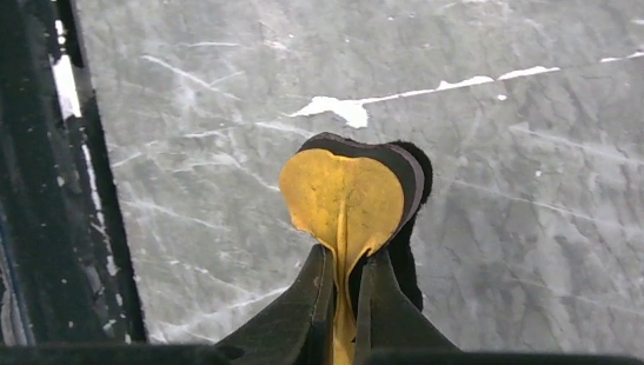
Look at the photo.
The range offset of point <231, 319> beyond point <582, 121> is 58 mm.
The range from the camera to point <114, 51> is 261 mm.
Point <59, 41> sits 267 mm from the camera.
Relative to the camera, point <120, 299> sits at a depth of 278 mm.
Relative to the camera, point <145, 139> sits at a depth of 262 mm.
